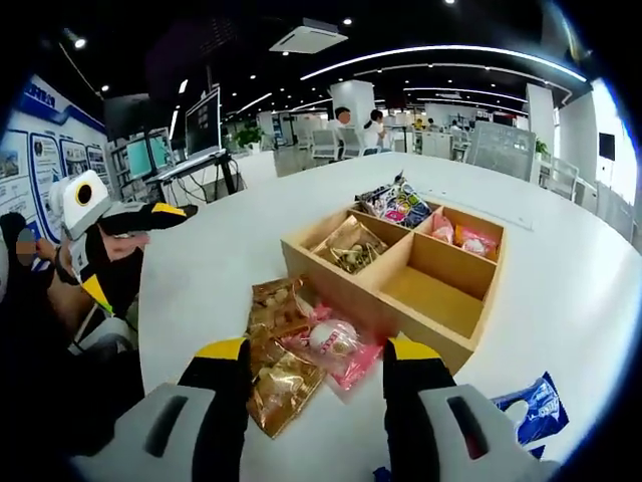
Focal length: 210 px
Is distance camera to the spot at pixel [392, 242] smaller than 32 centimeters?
Yep
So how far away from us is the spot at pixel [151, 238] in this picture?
43 centimeters
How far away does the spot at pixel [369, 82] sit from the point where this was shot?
445 centimeters
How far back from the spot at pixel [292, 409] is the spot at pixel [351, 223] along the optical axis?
12 centimeters
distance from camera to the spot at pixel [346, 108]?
292 centimeters
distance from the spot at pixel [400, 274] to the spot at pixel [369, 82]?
635 centimeters
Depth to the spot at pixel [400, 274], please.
21 centimeters
